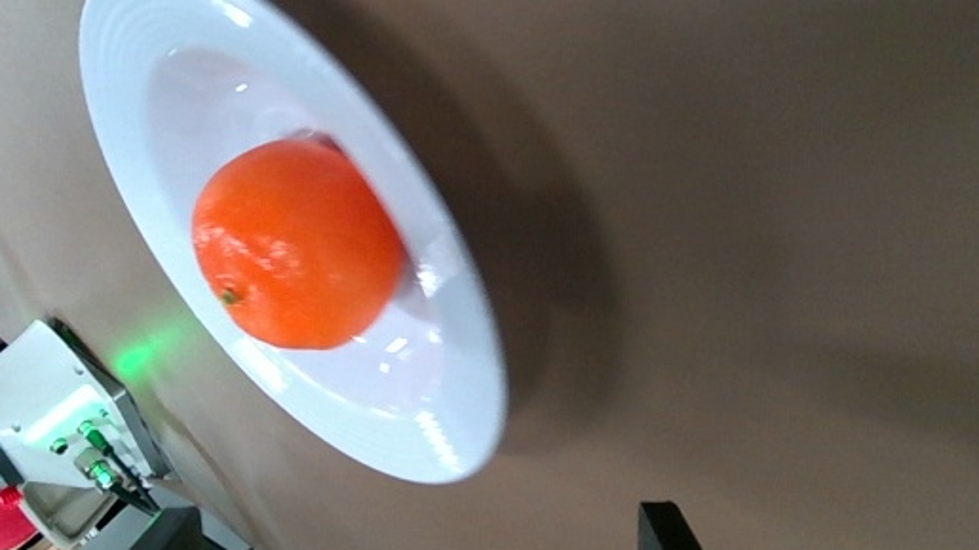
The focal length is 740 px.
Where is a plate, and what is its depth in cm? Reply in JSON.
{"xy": [198, 71], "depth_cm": 26.6}
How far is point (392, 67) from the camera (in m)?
0.23
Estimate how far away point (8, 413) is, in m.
0.74
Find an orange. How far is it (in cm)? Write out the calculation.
Position in the image: (297, 242)
Edges: (238, 156), (352, 336)
Span in the image = √((352 − 238)² + (336 − 156)²) = 213 px
Physical span ≈ 7.1 cm
Depth = focal length × physical span / span in the image = 740 × 7.1 / 213 = 24.7 cm
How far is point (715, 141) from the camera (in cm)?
17.1
